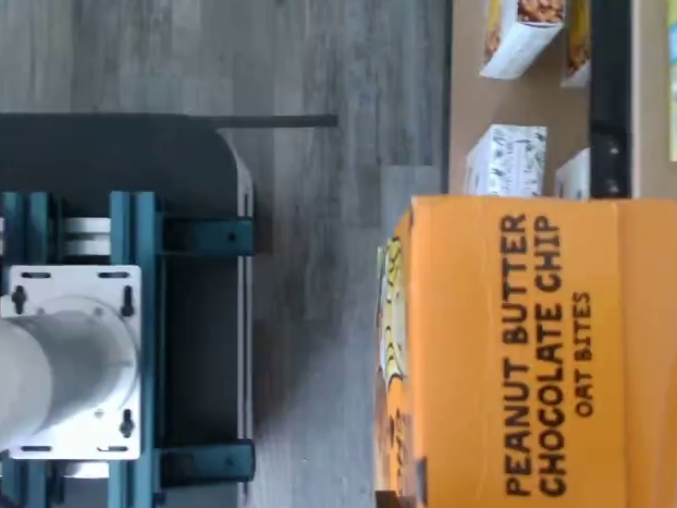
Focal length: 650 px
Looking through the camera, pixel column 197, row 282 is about 0.72 m away.
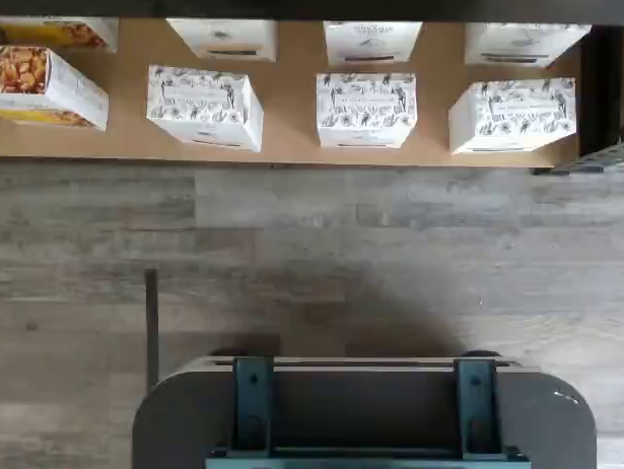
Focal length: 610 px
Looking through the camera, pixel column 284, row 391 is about 0.67 m away.
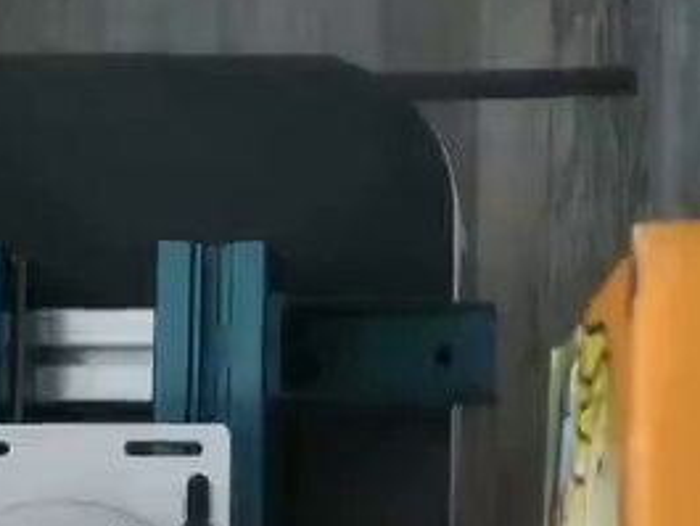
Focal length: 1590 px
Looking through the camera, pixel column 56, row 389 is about 0.70 m away.
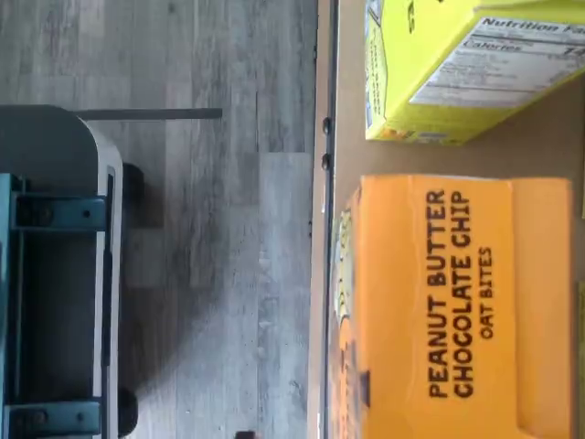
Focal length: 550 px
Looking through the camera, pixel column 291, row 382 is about 0.98 m away.
